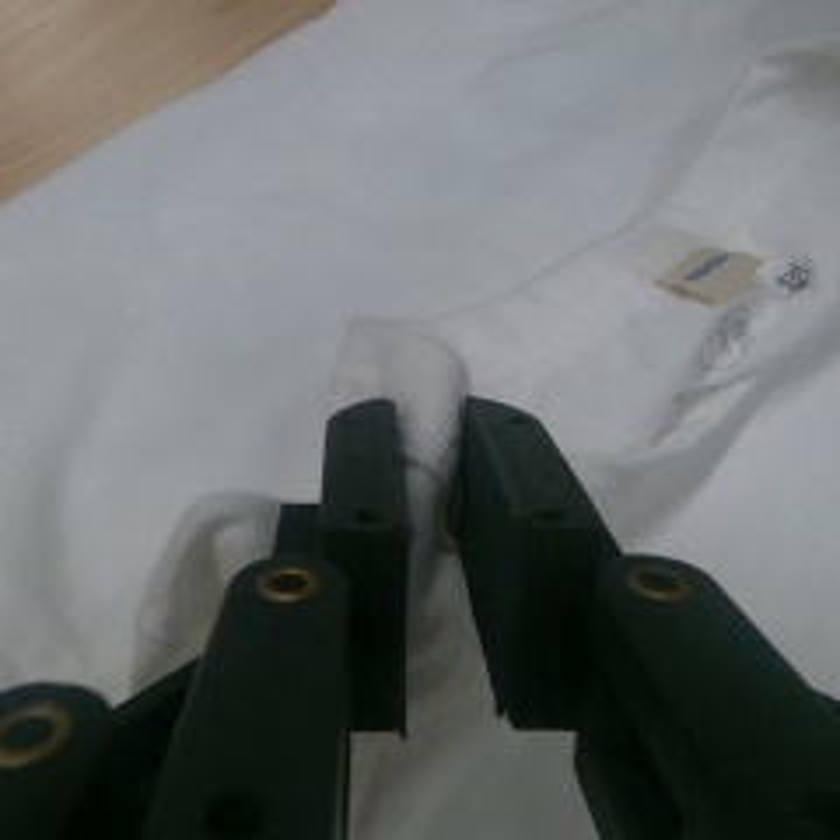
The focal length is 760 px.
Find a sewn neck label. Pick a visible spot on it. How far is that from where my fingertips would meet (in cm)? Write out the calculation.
Where the fingertips would meet: at (416, 470), depth: about 11.4 cm
Sewn neck label: at (712, 274), depth: about 13.1 cm
Ahead = object depth - fingertip depth = 13.1 - 11.4 = 1.7 cm
Right of the fingertips: about 5.3 cm
Down from the fingertips: about -3.3 cm
Total distance = sqrt(ahead^2 + right^2 + down^2) = sqrt(1.7^2 + 5.3^2 + (-3.3)^2) = 6.5 cm
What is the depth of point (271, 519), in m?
0.11
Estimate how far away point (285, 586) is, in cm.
7.3
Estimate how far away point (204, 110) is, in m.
0.21
